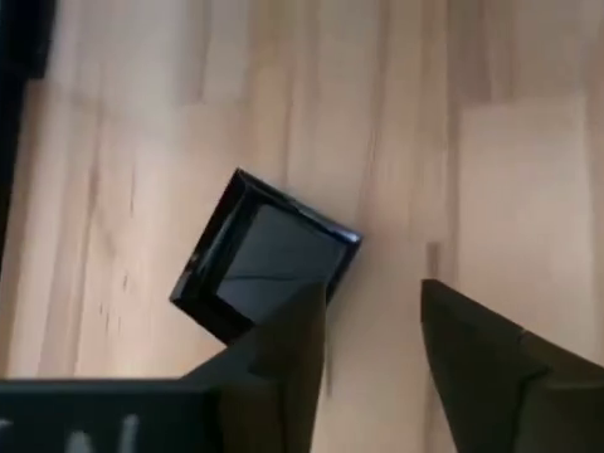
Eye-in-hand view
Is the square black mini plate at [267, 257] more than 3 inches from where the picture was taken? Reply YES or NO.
YES.

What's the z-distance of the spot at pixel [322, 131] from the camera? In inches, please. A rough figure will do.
7

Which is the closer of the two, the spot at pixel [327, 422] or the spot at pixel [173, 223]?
spot at pixel [327, 422]

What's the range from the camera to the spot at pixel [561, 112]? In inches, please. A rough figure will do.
5

